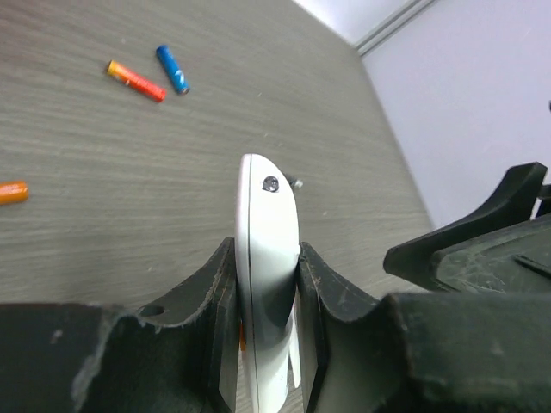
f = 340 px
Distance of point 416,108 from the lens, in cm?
about 71.3 cm
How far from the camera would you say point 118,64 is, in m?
about 0.238 m
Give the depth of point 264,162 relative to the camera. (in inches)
about 4.5 in
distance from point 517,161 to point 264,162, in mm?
about 650 mm
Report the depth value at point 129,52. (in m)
about 0.264 m
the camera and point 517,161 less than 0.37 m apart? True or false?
false
